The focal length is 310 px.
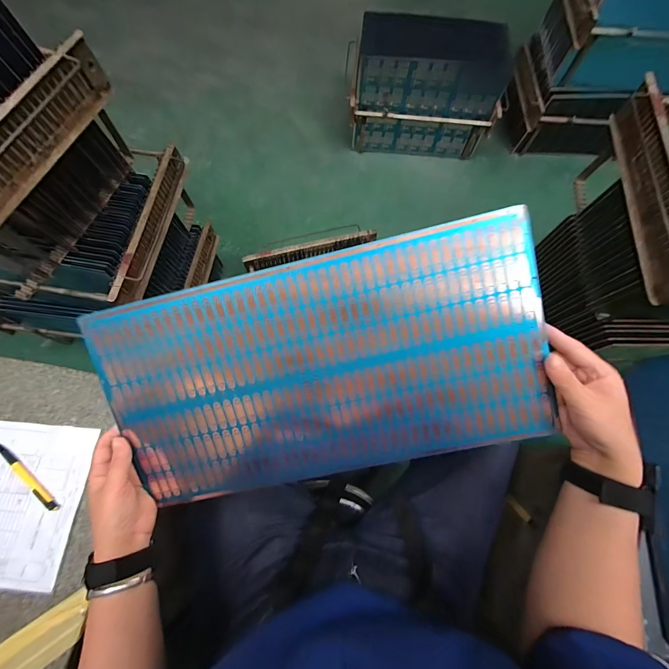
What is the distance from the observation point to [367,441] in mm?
361

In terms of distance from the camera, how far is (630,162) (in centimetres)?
58.3

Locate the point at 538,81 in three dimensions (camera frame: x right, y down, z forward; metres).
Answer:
(0.768, -0.951, 1.188)

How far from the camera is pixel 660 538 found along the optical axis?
47.3 centimetres

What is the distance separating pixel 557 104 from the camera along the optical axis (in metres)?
1.162

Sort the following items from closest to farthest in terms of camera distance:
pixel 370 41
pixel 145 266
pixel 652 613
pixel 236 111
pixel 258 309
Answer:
1. pixel 258 309
2. pixel 652 613
3. pixel 145 266
4. pixel 370 41
5. pixel 236 111

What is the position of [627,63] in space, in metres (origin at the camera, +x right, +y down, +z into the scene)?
(0.949, -0.875, 1.025)

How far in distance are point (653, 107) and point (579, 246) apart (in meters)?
0.252

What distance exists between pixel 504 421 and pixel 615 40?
4.559ft

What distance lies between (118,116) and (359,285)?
1.821 m

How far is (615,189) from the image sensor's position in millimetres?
619

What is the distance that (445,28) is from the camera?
1.101 m

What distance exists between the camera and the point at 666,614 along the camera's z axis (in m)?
0.422

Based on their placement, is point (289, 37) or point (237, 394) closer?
point (237, 394)

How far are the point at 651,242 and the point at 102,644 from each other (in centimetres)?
92.0

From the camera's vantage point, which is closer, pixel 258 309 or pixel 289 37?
pixel 258 309

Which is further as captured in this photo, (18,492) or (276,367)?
(18,492)

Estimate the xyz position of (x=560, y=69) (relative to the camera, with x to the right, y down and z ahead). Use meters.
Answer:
(0.788, -0.924, 1.105)

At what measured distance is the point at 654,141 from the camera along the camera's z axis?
1.773 feet

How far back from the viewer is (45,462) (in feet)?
1.494

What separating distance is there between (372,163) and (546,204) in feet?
2.587

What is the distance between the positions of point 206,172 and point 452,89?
989mm

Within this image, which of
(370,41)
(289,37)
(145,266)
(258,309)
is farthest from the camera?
(289,37)
